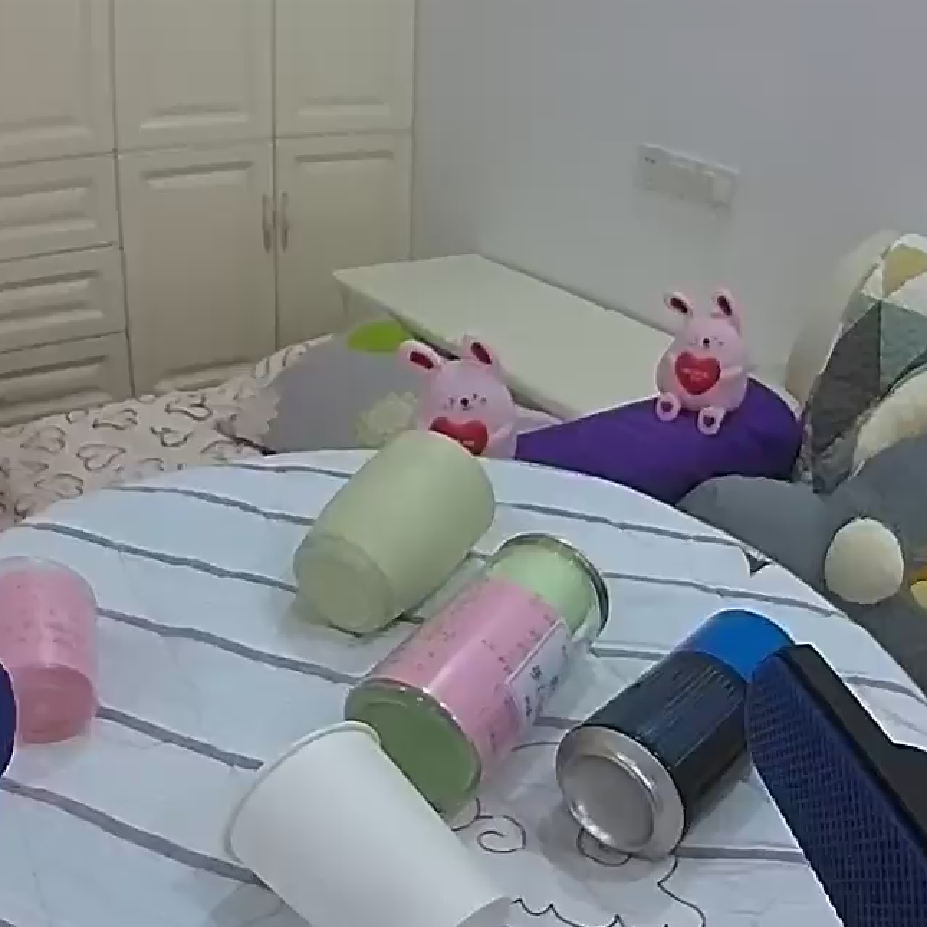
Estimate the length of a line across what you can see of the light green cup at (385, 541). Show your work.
Physical size ≈ 12.2 cm
Endpoints: (314, 613), (471, 455)
Size in pixels = √((471 − 314)² + (613 − 455)²) = 223 px
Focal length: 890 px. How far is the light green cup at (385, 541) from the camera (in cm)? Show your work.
Distance = focal length × physical size / size in pixels = 890 × 12.2 / 223 = 48.7 cm
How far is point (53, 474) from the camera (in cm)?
144.6
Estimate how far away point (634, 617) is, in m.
0.46
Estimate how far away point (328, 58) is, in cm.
208.2
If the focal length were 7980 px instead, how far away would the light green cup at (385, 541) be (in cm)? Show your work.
Distance = focal length × physical size / size in pixels = 7980 × 12.2 / 223 = 436.6 cm
